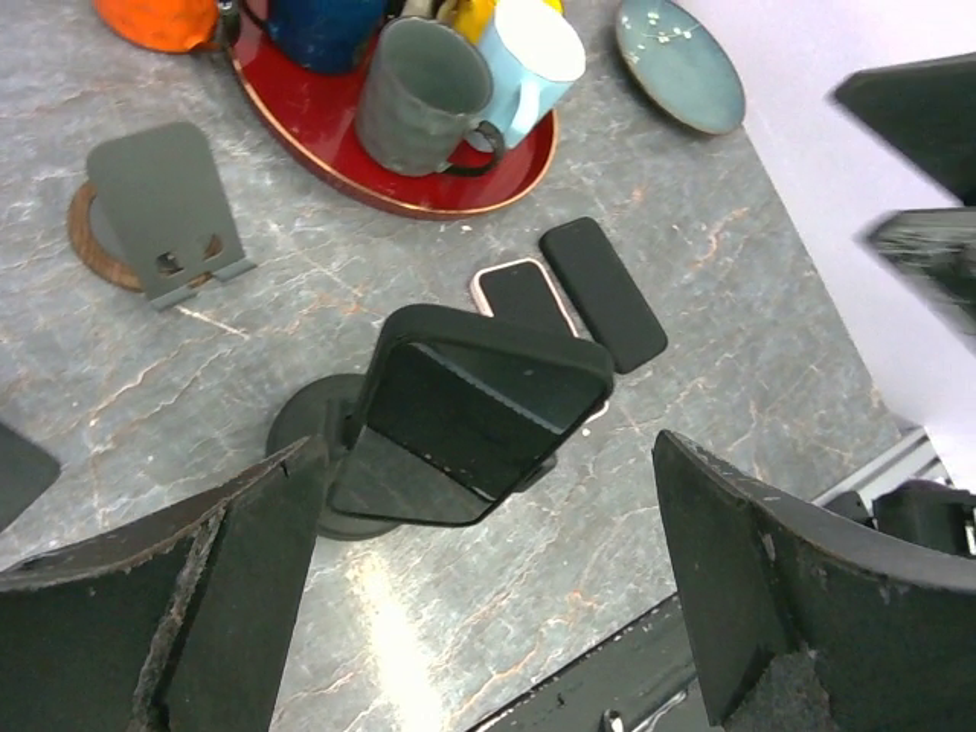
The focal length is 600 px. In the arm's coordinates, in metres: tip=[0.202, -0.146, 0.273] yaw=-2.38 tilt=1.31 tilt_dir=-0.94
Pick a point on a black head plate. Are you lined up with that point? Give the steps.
Black head plate: at (473, 410)
Spot straight below the gripper: (348, 519)
Error right in the picture ≈ 0.013 m
Error up in the picture ≈ 0.022 m
Picture right, in the arm's axes = (cos(yaw), sin(yaw)) = (cos(-2.38), sin(-2.38)) = (-0.724, -0.690)
Picture up, in the arm's axes = (-sin(yaw), cos(yaw)) = (0.690, -0.724)
Move = error right × picture right + error up × picture up = 0.013 × (-0.724, -0.690) + 0.022 × (0.690, -0.724) = (0.006, -0.025) m
Goal = tip + move = (0.202, -0.146) + (0.006, -0.025) = (0.208, -0.171) m
Length of the move = √(0.006² + (-0.025)²) = 0.026 m
Lined up (within 0.02 m)? 0.026 ≥ 0.02, so no
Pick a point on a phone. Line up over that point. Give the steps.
Phone: at (516, 290)
Spot straight below the gripper: (348, 519)
Error right in the picture ≈ 0.151 m
Error up in the picture ≈ 0.216 m
Picture right, in the arm's axes = (cos(yaw), sin(yaw)) = (cos(-2.38), sin(-2.38)) = (-0.724, -0.690)
Picture up, in the arm's axes = (-sin(yaw), cos(yaw)) = (0.690, -0.724)
Move = error right × picture right + error up × picture up = 0.151 × (-0.724, -0.690) + 0.216 × (0.690, -0.724) = (0.040, -0.261) m
Goal = tip + move = (0.202, -0.146) + (0.040, -0.261) = (0.242, -0.407) m
Length of the move = √(0.040² + (-0.261)²) = 0.264 m
Lined up before moving (within 0.02 m)? 0.264 ≥ 0.02, so no
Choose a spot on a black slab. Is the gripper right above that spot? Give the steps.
Black slab: at (601, 290)
Spot straight below the gripper: (348, 519)
Error right in the picture ≈ 0.242 m
Error up in the picture ≈ 0.241 m
Picture right, in the arm's axes = (cos(yaw), sin(yaw)) = (cos(-2.38), sin(-2.38)) = (-0.724, -0.690)
Picture up, in the arm's axes = (-sin(yaw), cos(yaw)) = (0.690, -0.724)
Move = error right × picture right + error up × picture up = 0.242 × (-0.724, -0.690) + 0.241 × (0.690, -0.724) = (-0.009, -0.341) m
Goal = tip + move = (0.202, -0.146) + (-0.009, -0.341) = (0.193, -0.487) m
Length of the move = √((-0.009)² + (-0.341)²) = 0.341 m
Lined up (within 0.02 m)? 0.341 ≥ 0.02, so no
